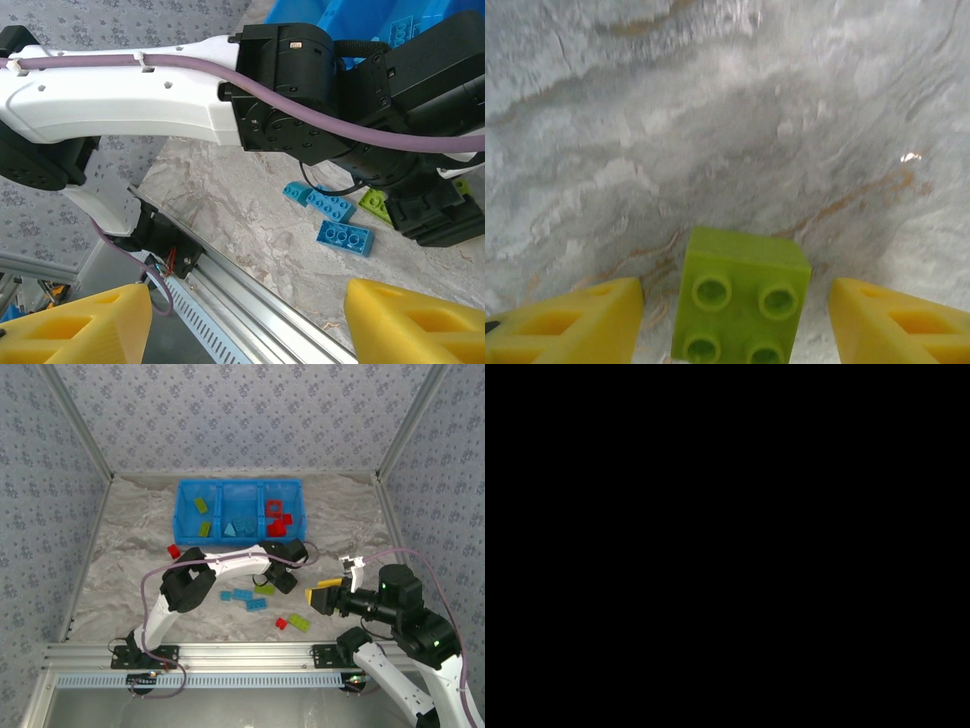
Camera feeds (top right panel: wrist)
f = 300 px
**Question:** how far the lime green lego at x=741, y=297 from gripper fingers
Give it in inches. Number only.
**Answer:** 0.8

